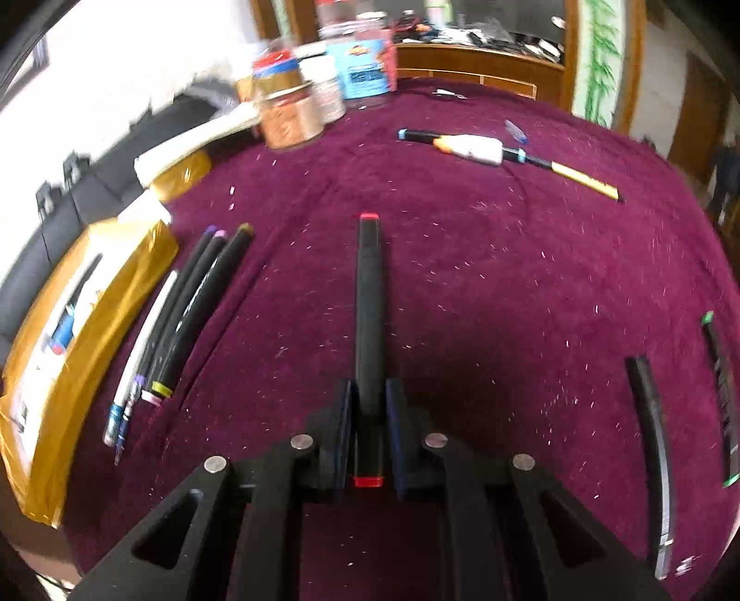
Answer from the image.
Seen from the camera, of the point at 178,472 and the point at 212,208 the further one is the point at 212,208.
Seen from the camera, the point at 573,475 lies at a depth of 9.1 cm.
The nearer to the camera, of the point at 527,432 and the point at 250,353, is the point at 527,432.
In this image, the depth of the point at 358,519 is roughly 9.9 cm.
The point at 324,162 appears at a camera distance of 27.1 cm.
